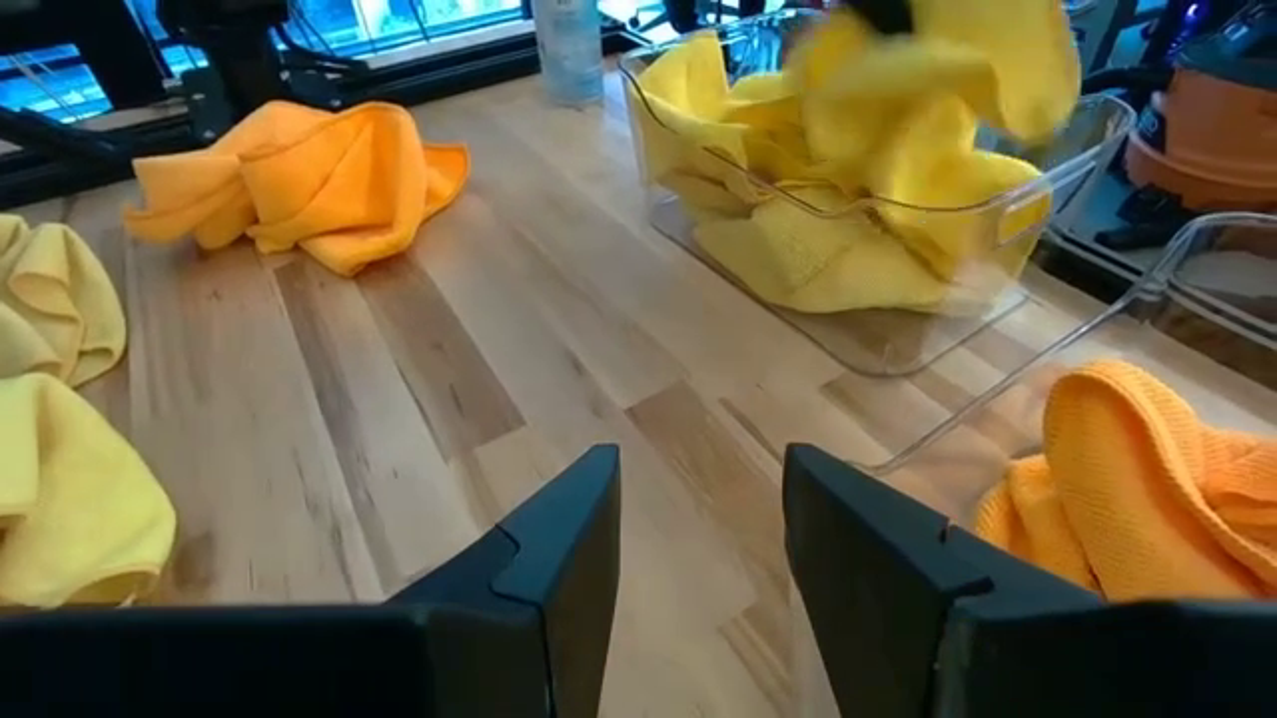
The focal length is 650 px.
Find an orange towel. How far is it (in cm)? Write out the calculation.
Location: (316, 180)
Opposite edges: (286, 248), (311, 109)
Apparent span = √((311 - 286)² + (248 - 109)²) = 141 px
Actual span ≈ 10.2 cm
Depth = focal length · actual span / apparent span = 650 · 10.2 / 141 = 47.0 cm
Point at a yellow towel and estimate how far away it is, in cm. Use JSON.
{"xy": [60, 302], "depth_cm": 37.8}
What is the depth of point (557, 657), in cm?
6.2
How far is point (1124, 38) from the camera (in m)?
2.545
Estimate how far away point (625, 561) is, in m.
0.271
